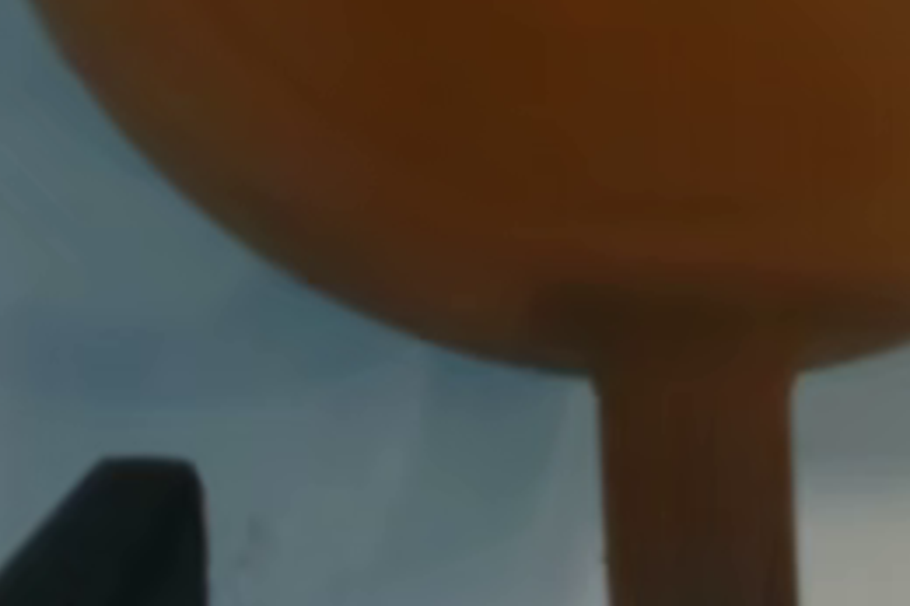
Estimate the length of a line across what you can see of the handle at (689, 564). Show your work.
Physical size ≈ 1.1 cm
Edge pixels: (608, 567), (797, 562)
Apparent size = √((797 - 608)² + (567 - 562)²) = 189 px
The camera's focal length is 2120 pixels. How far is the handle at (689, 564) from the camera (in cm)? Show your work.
Depth = focal length · physical size / apparent size = 2120 · 1.1 / 189 = 12.3 cm
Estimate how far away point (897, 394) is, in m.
0.181
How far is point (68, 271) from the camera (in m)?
0.182
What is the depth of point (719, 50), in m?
0.110
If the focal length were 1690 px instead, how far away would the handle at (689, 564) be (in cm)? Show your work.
Depth = focal length · physical size / apparent size = 1690 · 1.1 / 189 = 9.8 cm
